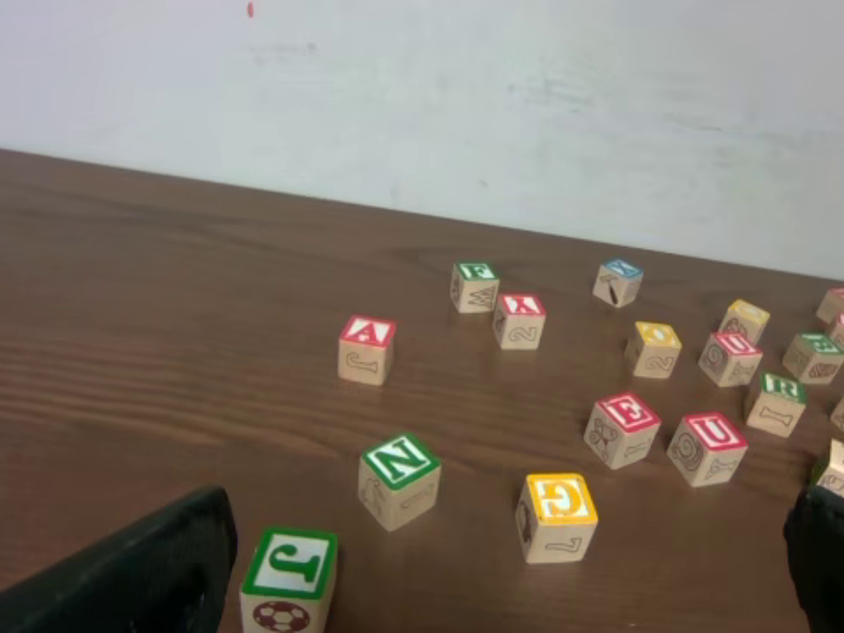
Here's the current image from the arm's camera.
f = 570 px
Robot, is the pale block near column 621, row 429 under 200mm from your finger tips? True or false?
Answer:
False
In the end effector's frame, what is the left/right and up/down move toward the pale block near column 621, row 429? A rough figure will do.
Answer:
7cm right, 13cm down
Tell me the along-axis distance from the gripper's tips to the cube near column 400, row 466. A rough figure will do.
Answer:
14cm
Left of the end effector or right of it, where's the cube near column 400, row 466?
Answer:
Left
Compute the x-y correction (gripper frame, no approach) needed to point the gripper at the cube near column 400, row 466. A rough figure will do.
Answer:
5cm left, 11cm down
